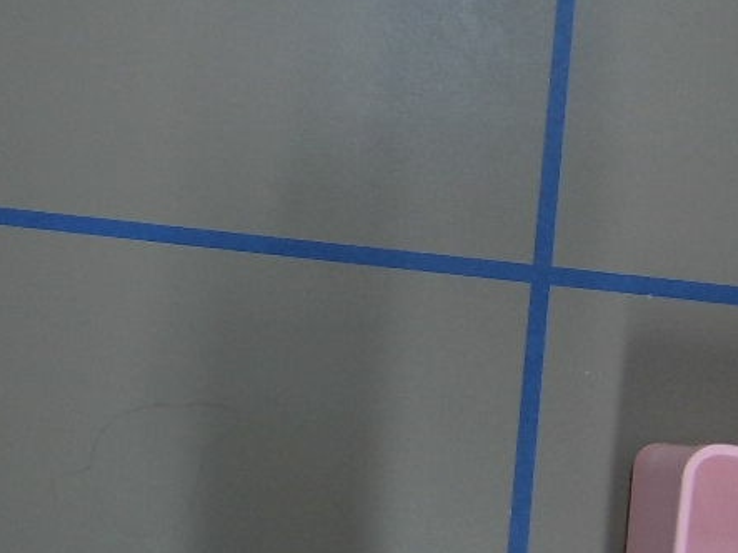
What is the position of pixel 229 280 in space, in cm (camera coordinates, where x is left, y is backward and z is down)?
(7.7, -42.5, 0.2)

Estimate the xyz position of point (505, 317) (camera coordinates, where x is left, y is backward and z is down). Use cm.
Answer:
(-7.3, -41.4, 2.2)

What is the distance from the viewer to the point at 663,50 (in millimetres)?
424

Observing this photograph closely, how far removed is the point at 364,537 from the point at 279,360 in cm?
10.2

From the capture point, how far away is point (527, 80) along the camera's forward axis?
1.401ft

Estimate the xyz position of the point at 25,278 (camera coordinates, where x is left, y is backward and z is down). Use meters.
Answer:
(0.193, -0.432, 0.001)

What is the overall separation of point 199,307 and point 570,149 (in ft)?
0.728

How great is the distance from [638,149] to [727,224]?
6.1 centimetres

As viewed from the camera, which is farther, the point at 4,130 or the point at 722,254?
the point at 4,130

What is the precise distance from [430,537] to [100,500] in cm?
17.7

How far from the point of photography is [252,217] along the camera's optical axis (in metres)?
0.428

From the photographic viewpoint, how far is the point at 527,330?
41.2 cm

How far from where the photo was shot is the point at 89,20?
17.58 inches

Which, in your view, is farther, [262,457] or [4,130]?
[4,130]

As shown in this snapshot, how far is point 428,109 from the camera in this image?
16.88 inches

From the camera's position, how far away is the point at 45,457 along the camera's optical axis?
0.420m

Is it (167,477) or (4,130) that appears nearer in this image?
(167,477)

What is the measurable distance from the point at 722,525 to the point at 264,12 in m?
0.369

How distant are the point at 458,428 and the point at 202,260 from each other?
0.167 meters

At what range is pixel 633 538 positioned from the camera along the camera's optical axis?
14.95 inches

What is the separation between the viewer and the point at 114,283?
0.428m
